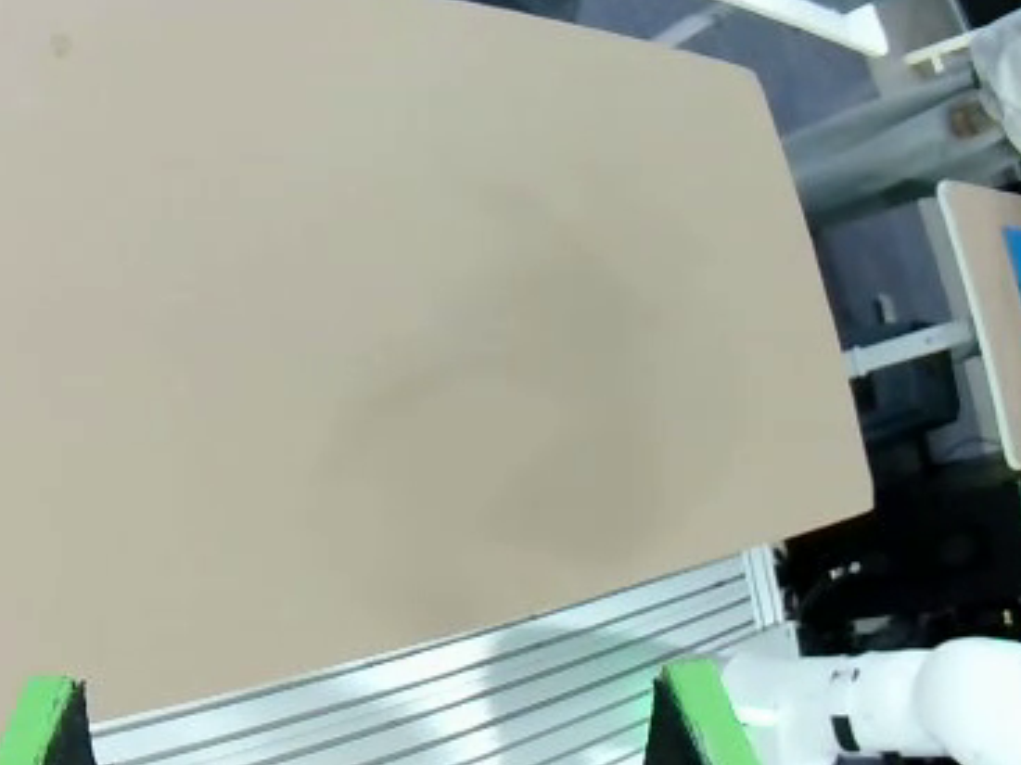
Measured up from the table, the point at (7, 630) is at 0 millimeters.
